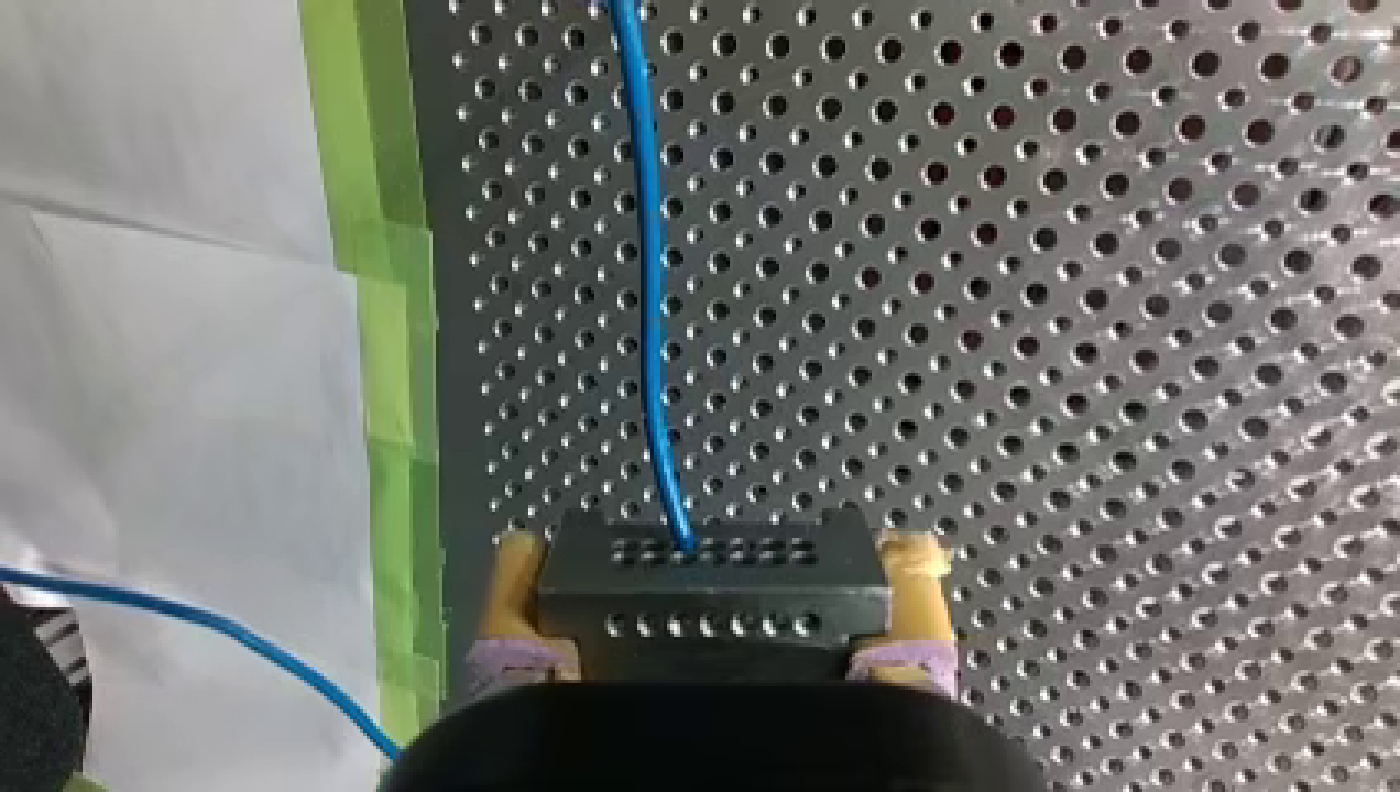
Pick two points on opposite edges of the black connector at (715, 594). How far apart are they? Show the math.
Actual span: about 3.8 cm
Edges: (536, 597), (886, 593)
Span in the image = sqrt((886 - 536)^2 + (597 - 593)^2) = 350 px
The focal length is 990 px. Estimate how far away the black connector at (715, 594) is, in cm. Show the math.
Distance = focal length * actual span / span in the image = 990 * 3.8 / 350 = 10.7 cm
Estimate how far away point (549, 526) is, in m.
0.461
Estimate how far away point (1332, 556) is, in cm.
34.8
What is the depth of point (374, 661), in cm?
53.1
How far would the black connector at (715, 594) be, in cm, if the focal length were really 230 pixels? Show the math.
Distance = focal length * actual span / span in the image = 230 * 3.8 / 350 = 2.5 cm
